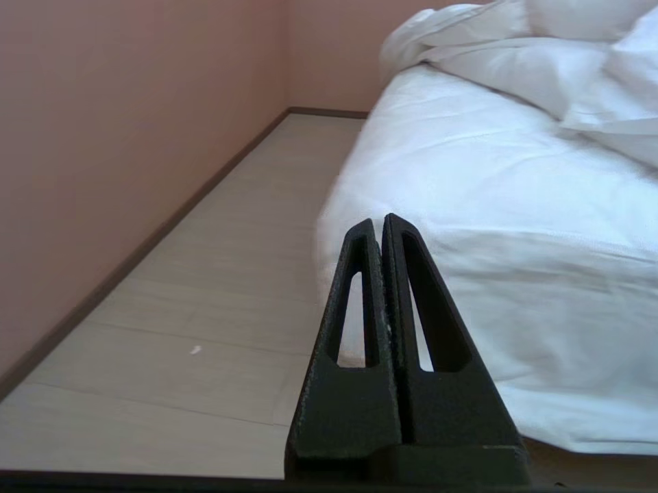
Say the depth of the spot at pixel (x=129, y=199). Give it in inches. Return JSON. Answer: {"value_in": 51.1}
Say the depth of the spot at pixel (x=601, y=103). Give it in inches. Return JSON. Answer: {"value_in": 23.8}
Say the depth of the spot at pixel (x=116, y=116). Give it in inches. Return JSON. Answer: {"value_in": 47.5}
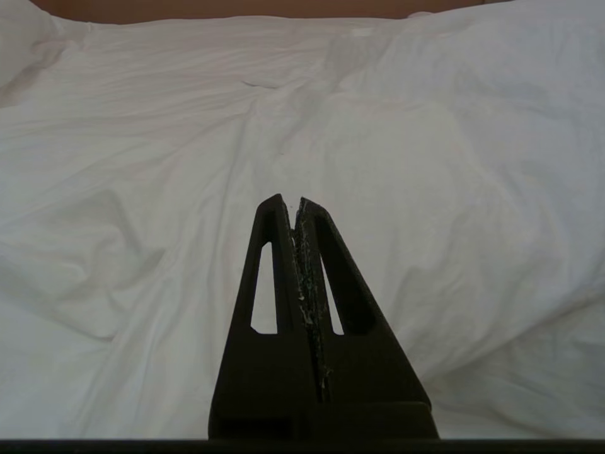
Say the depth of the spot at pixel (x=592, y=351). Give it in inches. Return JSON. Answer: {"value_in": 15.4}
Say the depth of the spot at pixel (x=526, y=67). Give it in inches. Return JSON. Answer: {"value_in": 18.2}
Say the depth of the spot at pixel (x=101, y=325). Give it in inches. Return JSON. Answer: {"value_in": 14.4}
